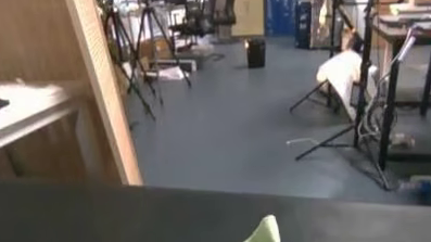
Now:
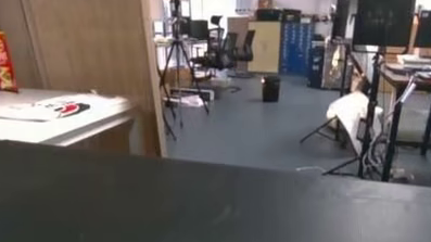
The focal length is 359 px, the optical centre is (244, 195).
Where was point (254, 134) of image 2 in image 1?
[240, 105]
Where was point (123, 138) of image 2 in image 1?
[70, 132]
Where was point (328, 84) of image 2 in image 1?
[317, 43]
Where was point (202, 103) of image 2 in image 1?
[183, 75]
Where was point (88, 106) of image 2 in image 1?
[6, 103]
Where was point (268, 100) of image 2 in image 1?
[254, 66]
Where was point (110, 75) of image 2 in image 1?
[51, 56]
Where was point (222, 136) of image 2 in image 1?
[205, 110]
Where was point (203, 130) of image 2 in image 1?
[185, 106]
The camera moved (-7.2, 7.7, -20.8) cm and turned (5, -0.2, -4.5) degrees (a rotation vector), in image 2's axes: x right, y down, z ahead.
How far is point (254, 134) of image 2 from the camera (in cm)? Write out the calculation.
In image 1: (240, 105)
Lens distortion: small
Without the rotation = (240, 105) rotated by (-5, 0.2, 4.5) degrees = (247, 138)
Parallax in x = 247 − 254 = -7 px, too small to triangulate
Depth by eye ≈ 366.5 cm
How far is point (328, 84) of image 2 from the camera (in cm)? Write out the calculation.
In image 1: (317, 43)
Lens distortion: small
Without the rotation = (317, 43) rotated by (-5, 0.2, 4.5) degrees = (326, 85)
Parallax in x = 326 − 328 = -2 px, too small to triangulate
Depth by eye ≈ 608.2 cm
